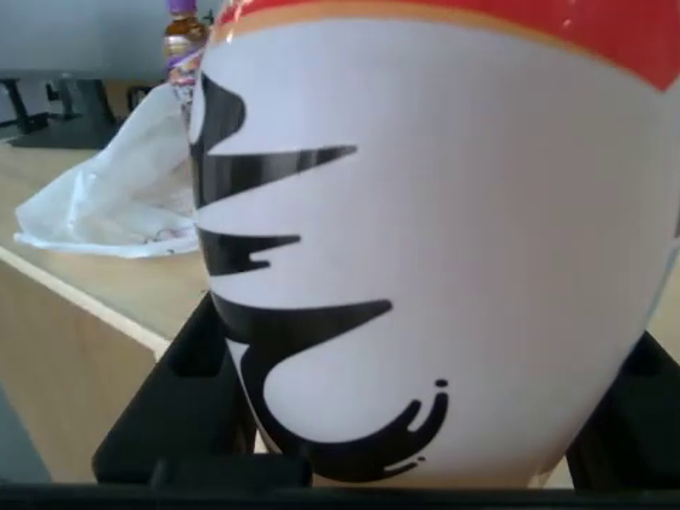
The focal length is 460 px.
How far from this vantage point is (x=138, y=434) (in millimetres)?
71

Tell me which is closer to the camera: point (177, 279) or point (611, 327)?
point (611, 327)

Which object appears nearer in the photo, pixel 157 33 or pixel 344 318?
pixel 344 318

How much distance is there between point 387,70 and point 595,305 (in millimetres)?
41

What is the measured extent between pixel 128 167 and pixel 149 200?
1.64 inches

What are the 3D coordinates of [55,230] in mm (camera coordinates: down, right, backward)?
(-23, -266, -454)

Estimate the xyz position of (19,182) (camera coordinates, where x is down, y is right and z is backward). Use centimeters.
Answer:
(-11.0, -48.2, -73.1)

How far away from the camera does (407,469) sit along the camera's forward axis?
0.239 feet

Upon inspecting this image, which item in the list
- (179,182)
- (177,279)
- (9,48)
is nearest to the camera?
(177,279)

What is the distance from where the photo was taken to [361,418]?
0.068 metres

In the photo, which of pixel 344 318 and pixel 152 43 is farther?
pixel 152 43

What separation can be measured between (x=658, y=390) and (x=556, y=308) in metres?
0.031

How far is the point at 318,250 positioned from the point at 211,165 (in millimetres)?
19

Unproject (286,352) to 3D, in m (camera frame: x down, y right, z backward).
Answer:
(0.014, -0.007, -0.067)

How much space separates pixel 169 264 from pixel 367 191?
40.3 centimetres

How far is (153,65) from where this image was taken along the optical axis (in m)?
0.832

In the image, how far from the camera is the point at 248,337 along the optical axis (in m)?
0.070

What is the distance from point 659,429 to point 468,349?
0.108ft

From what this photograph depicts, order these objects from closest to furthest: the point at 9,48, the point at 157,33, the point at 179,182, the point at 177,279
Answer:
the point at 177,279
the point at 179,182
the point at 157,33
the point at 9,48

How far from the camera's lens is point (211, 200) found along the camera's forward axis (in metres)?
0.064

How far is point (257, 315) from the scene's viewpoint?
2.61 inches

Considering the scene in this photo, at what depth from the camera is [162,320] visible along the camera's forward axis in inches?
14.05

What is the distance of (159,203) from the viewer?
548mm
